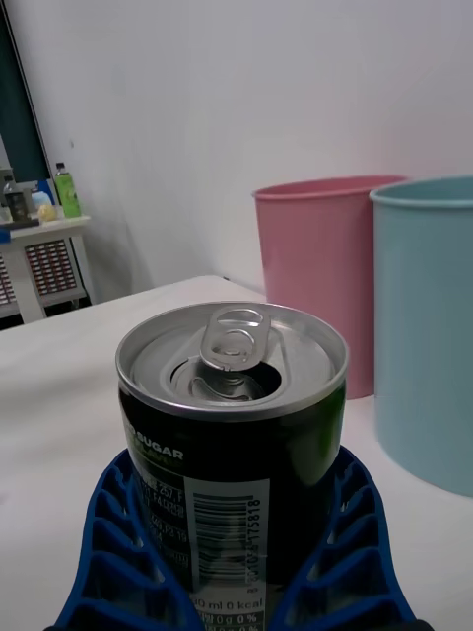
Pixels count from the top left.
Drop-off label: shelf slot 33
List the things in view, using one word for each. can, gripper, bins, table, wall, bottles
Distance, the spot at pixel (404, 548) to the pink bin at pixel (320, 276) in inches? Looks like 9.0 in.
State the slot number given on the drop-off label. Slot 33
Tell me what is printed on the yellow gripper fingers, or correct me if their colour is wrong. The gripper fingers are blue.
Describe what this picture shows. A blue gripper is around an opened dark drink can at a white table, with a pink and a light blue bin standing nearby against a pale wall.
